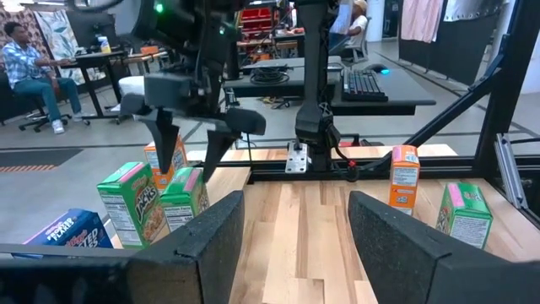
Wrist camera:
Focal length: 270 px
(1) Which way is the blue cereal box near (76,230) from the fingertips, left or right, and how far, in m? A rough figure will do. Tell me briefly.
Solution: Looks like 0.23 meters left.
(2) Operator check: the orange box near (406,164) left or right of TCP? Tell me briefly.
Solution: It's right for the orange box near (406,164).
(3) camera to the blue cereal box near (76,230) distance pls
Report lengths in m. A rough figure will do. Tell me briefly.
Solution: Its depth is about 0.30 meters.
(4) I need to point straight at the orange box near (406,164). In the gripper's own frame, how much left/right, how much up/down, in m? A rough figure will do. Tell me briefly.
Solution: It's 0.21 meters right and 0.12 meters down.
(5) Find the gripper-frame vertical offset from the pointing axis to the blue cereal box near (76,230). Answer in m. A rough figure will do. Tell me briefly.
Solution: It's 0.13 meters down in the gripper's frame.
